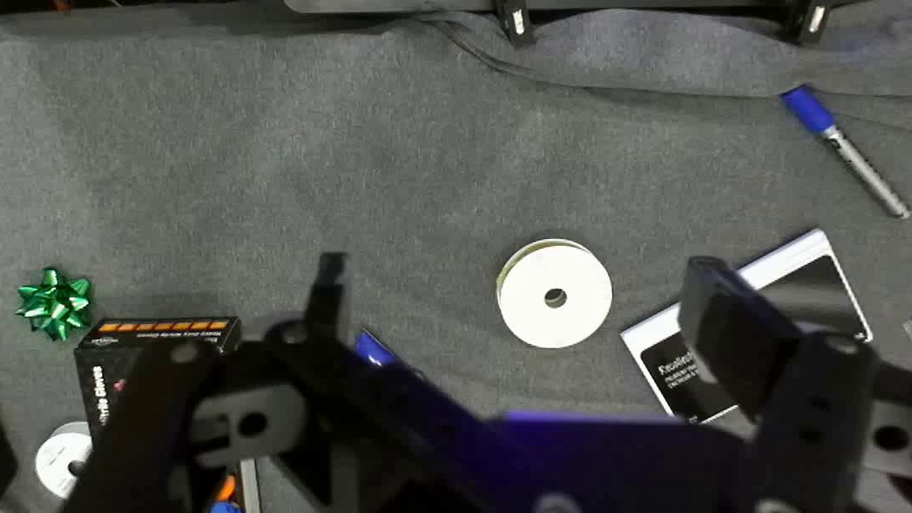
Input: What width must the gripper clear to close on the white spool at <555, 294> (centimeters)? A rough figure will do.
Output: 10
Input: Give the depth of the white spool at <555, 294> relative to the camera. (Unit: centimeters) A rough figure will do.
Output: 57
